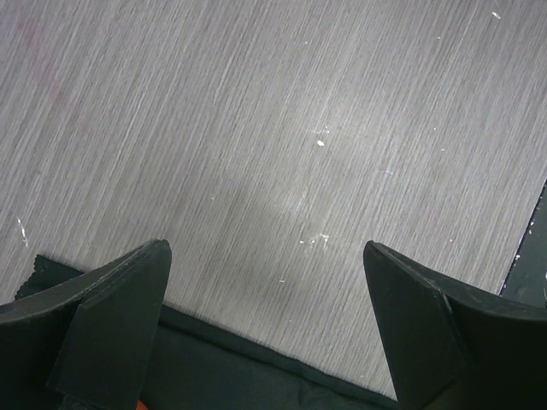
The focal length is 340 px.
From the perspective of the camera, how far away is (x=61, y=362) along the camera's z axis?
7.3cm

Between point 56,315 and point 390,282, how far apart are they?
0.324ft

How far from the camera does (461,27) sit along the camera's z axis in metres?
0.279

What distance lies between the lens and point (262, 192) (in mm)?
267

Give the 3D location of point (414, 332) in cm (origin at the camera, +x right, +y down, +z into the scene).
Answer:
(4.1, 3.7, 9.8)

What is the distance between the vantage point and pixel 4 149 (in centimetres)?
25.3

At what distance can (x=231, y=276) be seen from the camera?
264 mm

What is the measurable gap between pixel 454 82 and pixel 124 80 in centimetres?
26.8

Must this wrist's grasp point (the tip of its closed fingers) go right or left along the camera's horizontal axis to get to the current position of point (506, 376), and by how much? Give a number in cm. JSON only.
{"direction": "right", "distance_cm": 4.6}

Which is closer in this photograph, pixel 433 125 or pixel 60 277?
pixel 60 277

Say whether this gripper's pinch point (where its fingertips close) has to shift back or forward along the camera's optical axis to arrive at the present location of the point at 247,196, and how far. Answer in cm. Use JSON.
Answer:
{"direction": "forward", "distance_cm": 11.6}

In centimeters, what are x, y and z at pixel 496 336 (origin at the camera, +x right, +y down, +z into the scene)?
(4.2, 2.4, 6.3)

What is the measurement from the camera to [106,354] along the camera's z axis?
0.302ft

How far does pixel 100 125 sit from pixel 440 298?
262 mm

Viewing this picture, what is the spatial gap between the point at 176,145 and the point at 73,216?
9.6 centimetres

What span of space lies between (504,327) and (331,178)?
21.5cm

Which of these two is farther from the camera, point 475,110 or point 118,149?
point 475,110

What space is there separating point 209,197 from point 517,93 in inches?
10.75

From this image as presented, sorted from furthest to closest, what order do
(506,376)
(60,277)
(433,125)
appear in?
(433,125) → (60,277) → (506,376)

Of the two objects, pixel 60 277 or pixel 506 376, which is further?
pixel 60 277

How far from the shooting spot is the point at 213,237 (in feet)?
0.865

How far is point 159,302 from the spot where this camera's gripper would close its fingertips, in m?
0.050

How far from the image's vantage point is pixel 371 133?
0.273 m

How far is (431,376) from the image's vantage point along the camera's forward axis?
0.088 m

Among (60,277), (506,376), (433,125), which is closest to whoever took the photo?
(506,376)

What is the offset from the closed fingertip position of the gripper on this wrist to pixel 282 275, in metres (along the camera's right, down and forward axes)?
(0.010, 0.036, 0.118)

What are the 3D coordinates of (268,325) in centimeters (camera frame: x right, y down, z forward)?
(-0.4, 9.4, 26.6)
